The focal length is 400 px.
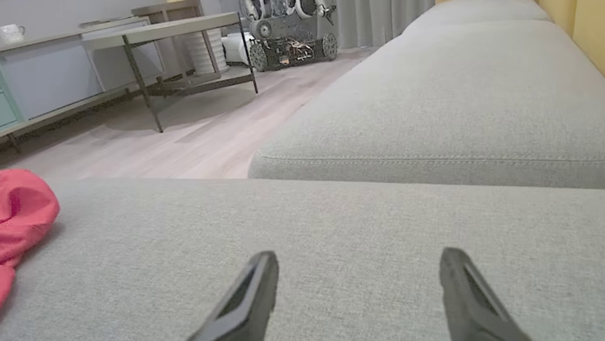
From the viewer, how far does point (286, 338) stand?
0.195m

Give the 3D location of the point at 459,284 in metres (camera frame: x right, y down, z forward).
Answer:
(0.035, 0.025, 0.085)

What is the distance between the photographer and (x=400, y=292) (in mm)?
208

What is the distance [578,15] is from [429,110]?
0.890 meters

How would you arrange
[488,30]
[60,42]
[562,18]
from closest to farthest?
[488,30] → [562,18] → [60,42]

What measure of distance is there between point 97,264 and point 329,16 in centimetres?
325.9

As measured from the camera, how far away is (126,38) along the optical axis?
2007mm

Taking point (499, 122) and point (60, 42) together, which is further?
point (60, 42)

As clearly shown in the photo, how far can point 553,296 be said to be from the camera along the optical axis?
18.1cm

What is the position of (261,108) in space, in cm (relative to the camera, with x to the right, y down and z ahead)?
(-21.2, -32.2, 226.1)

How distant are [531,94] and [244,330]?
60.0cm

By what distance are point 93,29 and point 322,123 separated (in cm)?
233.8

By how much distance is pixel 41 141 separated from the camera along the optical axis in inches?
93.99

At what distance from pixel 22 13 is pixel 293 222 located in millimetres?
2751

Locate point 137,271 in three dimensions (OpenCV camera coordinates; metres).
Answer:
(-0.113, 0.070, 0.285)

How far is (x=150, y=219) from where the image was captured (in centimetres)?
36.6

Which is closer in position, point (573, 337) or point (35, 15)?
point (573, 337)

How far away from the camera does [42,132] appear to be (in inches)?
101.86

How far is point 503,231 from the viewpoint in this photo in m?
0.246

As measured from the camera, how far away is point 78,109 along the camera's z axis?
7.945ft

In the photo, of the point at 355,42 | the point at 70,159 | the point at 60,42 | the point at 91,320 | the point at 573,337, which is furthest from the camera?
the point at 355,42

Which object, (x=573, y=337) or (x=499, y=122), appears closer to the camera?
(x=573, y=337)

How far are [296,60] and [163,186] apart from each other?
9.737ft
